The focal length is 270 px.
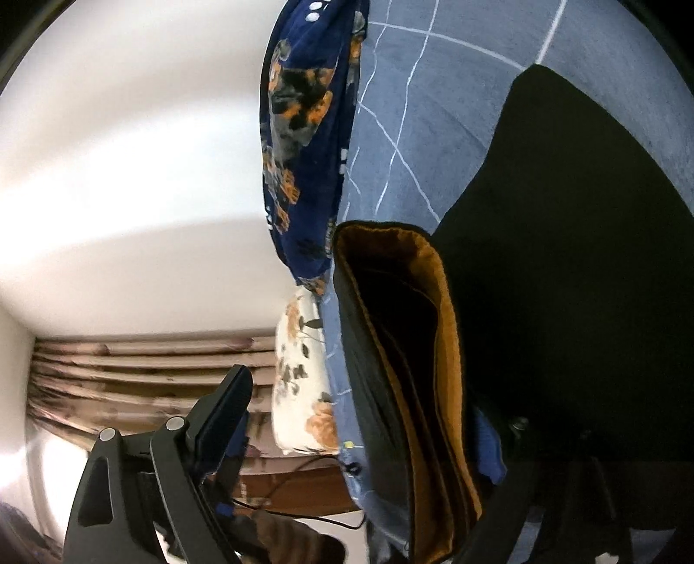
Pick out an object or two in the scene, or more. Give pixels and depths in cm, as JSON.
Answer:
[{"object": "white floral pillow", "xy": [303, 377], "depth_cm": 87.3}, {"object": "pants", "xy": [564, 269], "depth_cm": 7.7}]

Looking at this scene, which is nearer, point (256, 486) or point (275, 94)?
point (275, 94)

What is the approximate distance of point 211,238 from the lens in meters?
0.776

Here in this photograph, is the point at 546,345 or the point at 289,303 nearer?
the point at 546,345

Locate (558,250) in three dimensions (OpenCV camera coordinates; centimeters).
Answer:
(8.3, -1.7, 7.9)

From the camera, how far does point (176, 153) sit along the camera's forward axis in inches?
19.80

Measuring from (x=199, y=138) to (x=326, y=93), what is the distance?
1.223 ft

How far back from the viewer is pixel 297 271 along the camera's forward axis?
2.302 ft

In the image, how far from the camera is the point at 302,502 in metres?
1.065

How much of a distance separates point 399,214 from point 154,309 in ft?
4.108

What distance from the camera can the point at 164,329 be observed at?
3.882 feet

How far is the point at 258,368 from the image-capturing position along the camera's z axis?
1.232m

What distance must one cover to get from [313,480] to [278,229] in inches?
47.89

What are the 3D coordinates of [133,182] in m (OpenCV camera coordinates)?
(-0.598, -0.315, 0.527)

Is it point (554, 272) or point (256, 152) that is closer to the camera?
point (554, 272)

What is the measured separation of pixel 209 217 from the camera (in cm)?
70.5

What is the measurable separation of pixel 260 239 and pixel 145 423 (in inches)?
48.75

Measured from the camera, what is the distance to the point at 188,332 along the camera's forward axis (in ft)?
4.095
